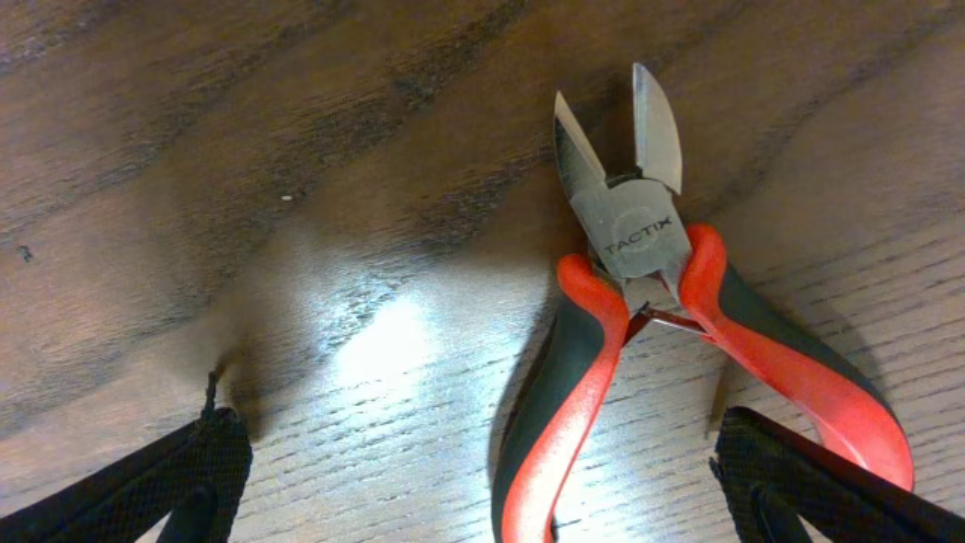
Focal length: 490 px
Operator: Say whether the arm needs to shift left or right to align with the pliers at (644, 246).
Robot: Confirmed: right.
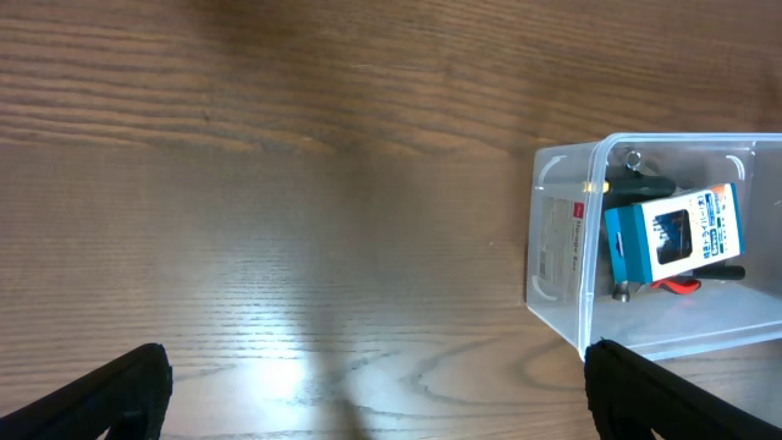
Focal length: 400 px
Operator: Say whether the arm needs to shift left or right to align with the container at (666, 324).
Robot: Confirmed: right.
